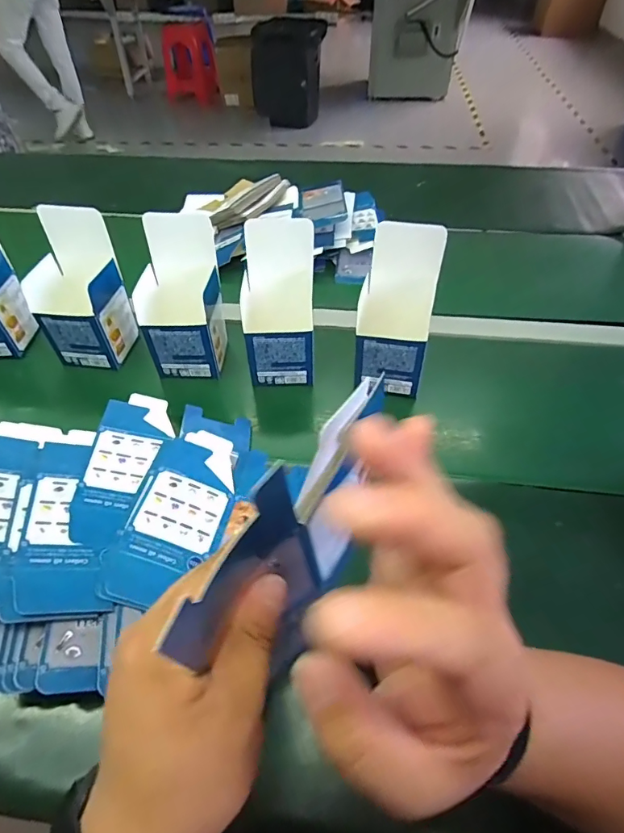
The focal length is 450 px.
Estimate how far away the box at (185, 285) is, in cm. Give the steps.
Opposite edges: (166, 213), (187, 378)
True size ~ 20.7 cm
Apparent size = sqrt((187 - 166)**2 + (378 - 213)**2) = 166 px
Distance from the camera = focal length * true size / apparent size = 450 * 20.7 / 166 = 56.1 cm
